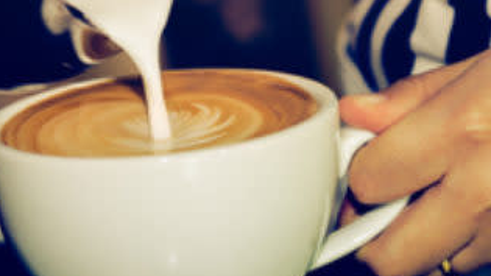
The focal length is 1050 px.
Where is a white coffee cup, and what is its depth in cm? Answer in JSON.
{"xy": [180, 228], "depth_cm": 26.8}
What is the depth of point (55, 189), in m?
0.267
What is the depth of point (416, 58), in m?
0.432
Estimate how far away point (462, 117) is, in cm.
33.5
